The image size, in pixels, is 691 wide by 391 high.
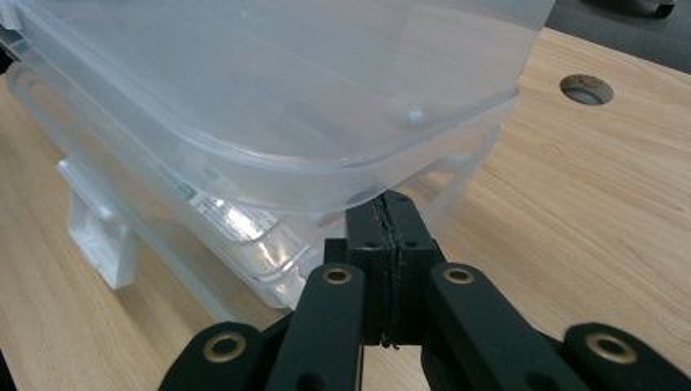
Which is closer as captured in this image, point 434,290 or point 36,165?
point 434,290

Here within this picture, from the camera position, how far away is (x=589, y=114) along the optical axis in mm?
341

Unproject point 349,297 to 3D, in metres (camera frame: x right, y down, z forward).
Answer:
(0.001, 0.019, 0.067)

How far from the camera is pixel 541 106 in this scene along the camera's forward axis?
352 mm

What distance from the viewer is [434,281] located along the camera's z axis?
7.2cm

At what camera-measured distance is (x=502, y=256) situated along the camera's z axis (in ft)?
0.86

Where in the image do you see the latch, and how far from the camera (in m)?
(101, 237), 0.225 m

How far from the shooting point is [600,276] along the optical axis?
0.816ft

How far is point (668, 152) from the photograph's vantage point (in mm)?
309

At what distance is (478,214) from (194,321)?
0.23 meters

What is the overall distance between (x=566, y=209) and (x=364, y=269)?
0.26 m

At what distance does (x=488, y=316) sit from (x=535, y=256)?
0.762ft

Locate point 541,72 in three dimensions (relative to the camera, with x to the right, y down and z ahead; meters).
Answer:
(0.214, -0.134, 0.382)

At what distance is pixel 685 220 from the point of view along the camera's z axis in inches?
10.60

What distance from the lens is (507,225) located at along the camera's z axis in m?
0.28

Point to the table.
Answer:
(587, 202)

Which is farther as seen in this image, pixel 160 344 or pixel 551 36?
pixel 551 36

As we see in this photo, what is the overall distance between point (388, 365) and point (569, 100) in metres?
0.31

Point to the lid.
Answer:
(310, 105)

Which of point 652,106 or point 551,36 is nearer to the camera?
point 652,106
